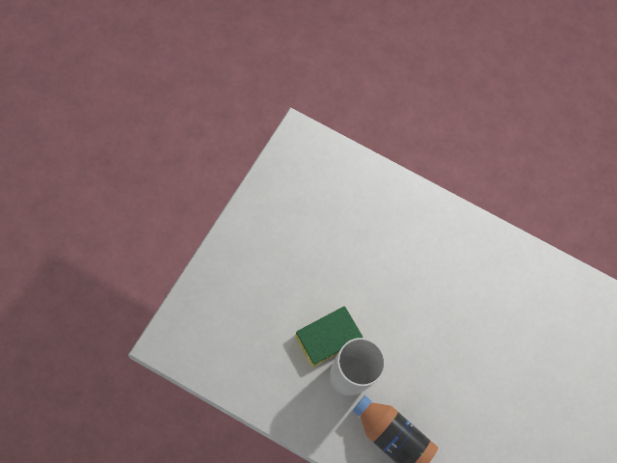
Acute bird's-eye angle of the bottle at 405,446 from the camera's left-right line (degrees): 41
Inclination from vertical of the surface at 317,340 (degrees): 90
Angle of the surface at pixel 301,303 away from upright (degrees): 90
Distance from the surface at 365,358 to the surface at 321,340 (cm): 7.2
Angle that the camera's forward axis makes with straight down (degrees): 22
